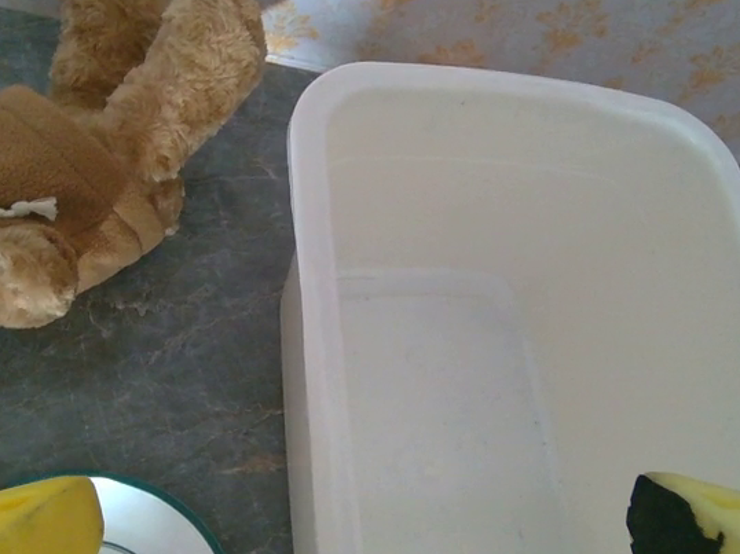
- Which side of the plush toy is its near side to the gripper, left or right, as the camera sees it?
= right
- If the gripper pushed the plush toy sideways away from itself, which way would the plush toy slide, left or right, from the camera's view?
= left
